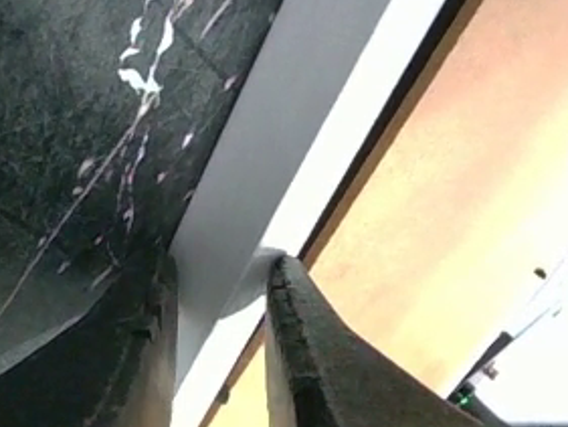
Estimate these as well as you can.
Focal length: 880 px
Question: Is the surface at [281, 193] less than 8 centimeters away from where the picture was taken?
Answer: no

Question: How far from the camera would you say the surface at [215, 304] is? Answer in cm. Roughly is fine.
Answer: Somewhere near 15 centimeters.

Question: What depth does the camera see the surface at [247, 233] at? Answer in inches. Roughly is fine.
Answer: The surface at [247, 233] sits about 5 inches away.

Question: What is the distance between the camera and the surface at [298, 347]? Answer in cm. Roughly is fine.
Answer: Roughly 10 centimeters.

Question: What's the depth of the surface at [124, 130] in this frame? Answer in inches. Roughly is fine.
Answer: 5 inches, roughly.

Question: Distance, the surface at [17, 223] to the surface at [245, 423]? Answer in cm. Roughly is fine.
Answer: That's roughly 11 centimeters.

